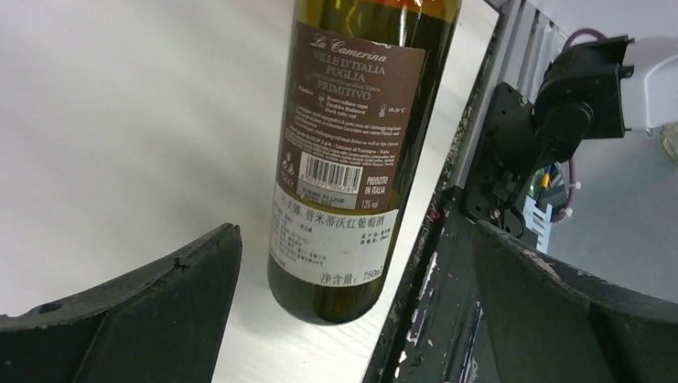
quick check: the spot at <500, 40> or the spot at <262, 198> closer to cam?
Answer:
The spot at <262, 198>
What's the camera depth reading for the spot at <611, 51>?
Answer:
Roughly 0.313 metres
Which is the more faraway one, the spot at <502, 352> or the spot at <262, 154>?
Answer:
The spot at <262, 154>
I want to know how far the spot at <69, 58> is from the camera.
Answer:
Roughly 0.284 metres
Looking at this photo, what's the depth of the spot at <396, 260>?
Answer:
Roughly 0.338 metres
